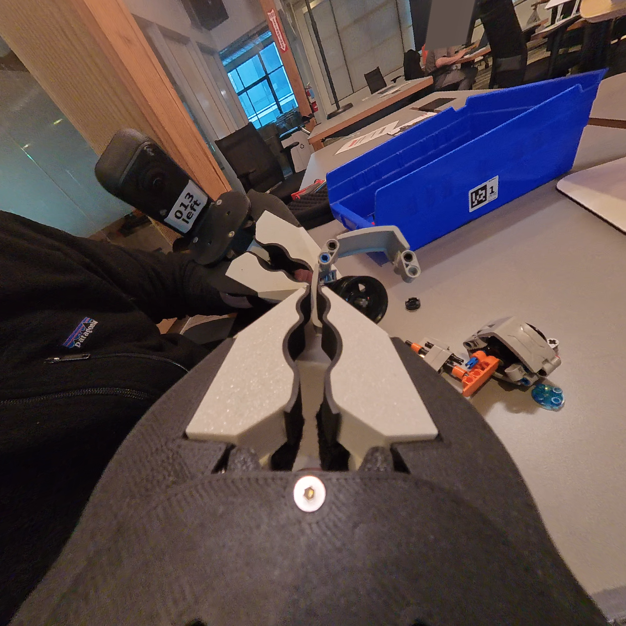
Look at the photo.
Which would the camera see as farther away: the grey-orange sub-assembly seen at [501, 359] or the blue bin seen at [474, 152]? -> The blue bin.
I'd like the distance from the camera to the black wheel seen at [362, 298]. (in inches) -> 6.2 in.
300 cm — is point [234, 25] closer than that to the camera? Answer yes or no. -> No.
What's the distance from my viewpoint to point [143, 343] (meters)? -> 0.317 m.
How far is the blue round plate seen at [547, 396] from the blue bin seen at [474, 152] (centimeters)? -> 26.8 cm.
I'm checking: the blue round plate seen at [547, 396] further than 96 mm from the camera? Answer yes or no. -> Yes.
